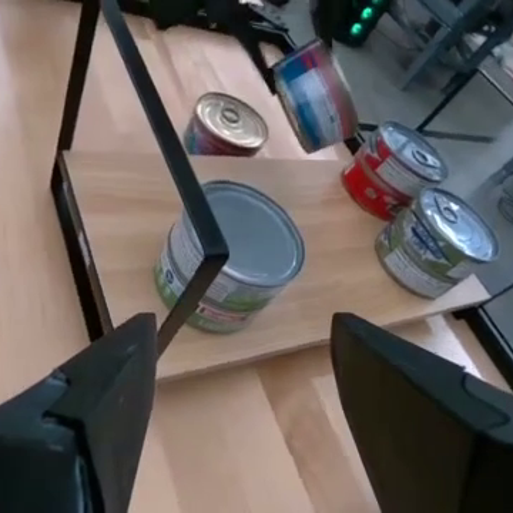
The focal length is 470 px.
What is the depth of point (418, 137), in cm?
49.4
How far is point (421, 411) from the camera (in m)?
0.076
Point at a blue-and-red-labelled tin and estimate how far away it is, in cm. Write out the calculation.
Position in the image: (312, 91)
Opposite edges: (296, 52), (335, 143)
Span in the image = √((335 - 296)² + (143 - 52)²) = 99 px
Physical span ≈ 7.6 cm
Depth = focal length · physical span / span in the image = 470 · 7.6 / 99 = 36.1 cm
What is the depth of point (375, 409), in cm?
9.2
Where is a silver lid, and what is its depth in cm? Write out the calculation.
Position in the image: (232, 121)
Opposite edges: (197, 102), (267, 137)
Span in the image = √((267 - 197)² + (137 - 102)²) = 78 px
Physical span ≈ 8.3 cm
Depth = focal length · physical span / span in the image = 470 · 8.3 / 78 = 50.0 cm
